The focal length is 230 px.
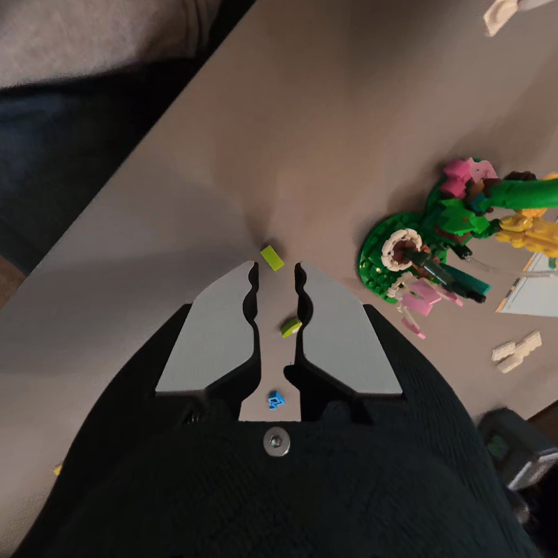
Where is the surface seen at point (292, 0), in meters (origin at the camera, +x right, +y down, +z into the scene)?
(0.006, -0.126, 0.106)

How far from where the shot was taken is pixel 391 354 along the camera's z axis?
7.4cm

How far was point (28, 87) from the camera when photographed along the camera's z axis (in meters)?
0.178

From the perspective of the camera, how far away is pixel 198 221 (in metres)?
0.138

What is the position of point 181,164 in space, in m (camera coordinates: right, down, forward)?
(-0.051, -0.060, 0.124)

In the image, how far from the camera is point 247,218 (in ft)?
0.469

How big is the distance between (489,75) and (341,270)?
0.142m

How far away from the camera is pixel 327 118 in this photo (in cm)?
12.9

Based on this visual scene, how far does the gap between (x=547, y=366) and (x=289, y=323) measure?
36.8 cm

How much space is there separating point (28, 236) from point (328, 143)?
26.8 cm

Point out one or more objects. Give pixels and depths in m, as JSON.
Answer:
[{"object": "lime green tile", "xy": [271, 257], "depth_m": 0.150}]

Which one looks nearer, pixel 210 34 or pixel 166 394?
pixel 166 394

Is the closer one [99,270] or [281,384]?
[99,270]

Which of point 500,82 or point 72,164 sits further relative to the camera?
point 72,164

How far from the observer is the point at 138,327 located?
0.159 metres

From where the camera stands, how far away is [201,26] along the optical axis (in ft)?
0.543

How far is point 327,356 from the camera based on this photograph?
0.073m

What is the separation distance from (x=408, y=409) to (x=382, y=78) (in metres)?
0.159
